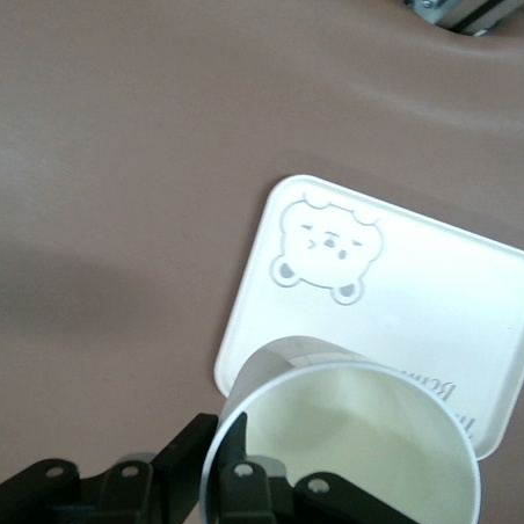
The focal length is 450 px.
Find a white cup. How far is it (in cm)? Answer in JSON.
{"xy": [327, 410], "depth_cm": 20.6}
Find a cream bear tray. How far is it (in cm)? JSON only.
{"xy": [443, 304], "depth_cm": 44.6}
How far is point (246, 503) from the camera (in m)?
0.102
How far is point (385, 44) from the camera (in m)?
0.411
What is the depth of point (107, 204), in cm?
39.9
